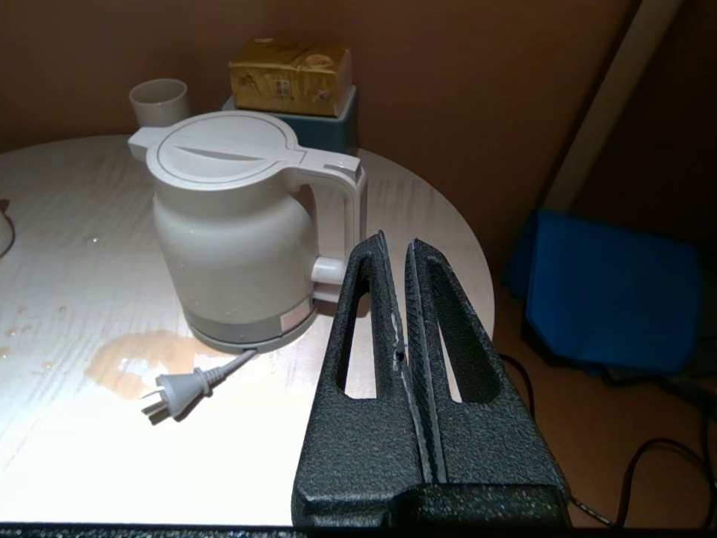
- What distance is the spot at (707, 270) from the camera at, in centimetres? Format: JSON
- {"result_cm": 79.9}
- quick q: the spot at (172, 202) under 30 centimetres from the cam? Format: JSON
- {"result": false}
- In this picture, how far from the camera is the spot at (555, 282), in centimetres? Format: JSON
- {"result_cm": 77.3}
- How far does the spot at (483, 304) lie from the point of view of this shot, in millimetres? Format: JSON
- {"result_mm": 490}
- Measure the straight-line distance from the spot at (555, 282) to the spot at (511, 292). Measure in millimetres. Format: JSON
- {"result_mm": 134}
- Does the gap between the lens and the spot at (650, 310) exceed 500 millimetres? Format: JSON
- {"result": true}
